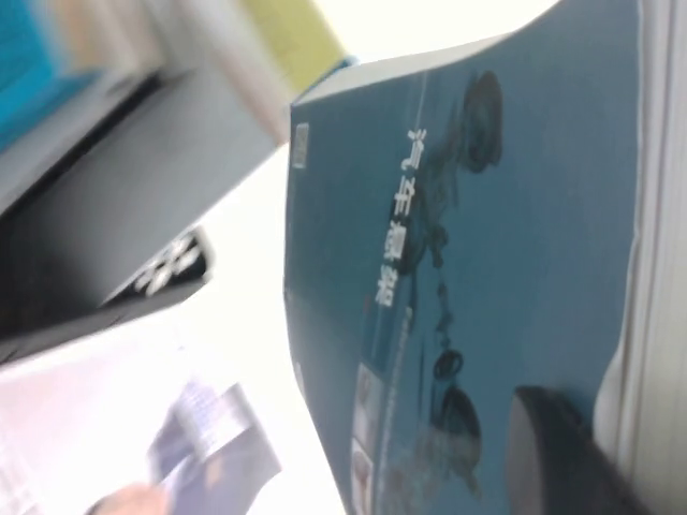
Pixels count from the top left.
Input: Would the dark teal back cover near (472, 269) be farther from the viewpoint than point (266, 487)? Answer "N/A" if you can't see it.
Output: no
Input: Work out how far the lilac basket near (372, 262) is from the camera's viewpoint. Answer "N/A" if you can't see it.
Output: N/A
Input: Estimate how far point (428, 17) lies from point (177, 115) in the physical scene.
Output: about 52.7 cm
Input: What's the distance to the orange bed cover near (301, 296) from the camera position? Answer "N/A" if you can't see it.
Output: N/A
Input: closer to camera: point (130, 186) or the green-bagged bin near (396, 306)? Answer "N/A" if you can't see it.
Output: N/A
